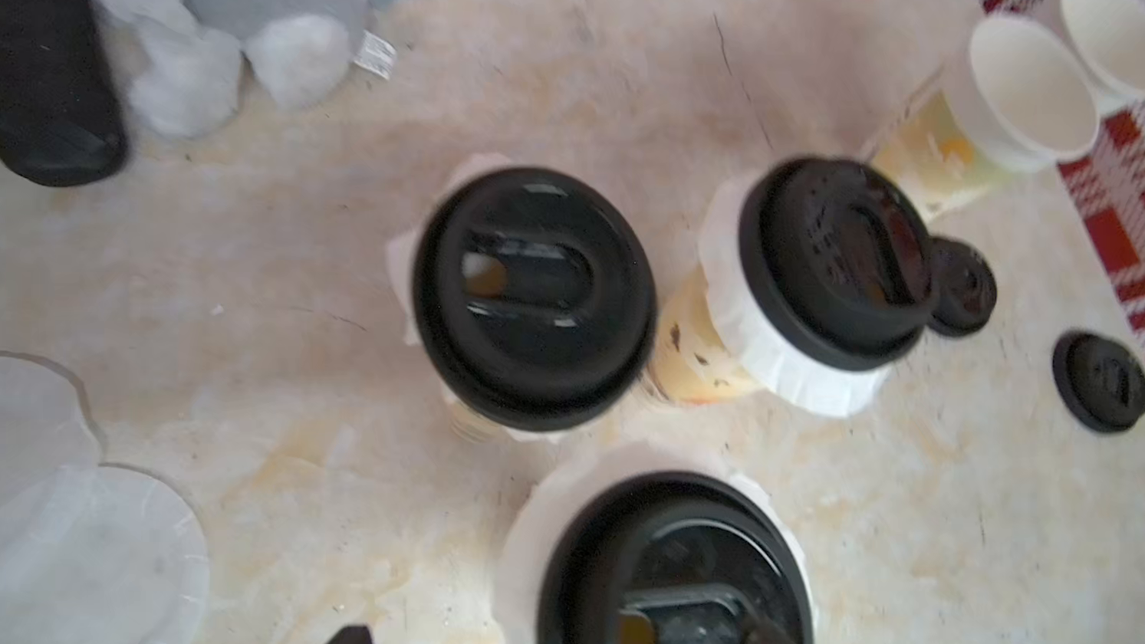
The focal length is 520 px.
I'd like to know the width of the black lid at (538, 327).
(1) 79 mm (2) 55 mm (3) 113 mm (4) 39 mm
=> 1
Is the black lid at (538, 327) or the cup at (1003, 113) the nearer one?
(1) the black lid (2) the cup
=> 1
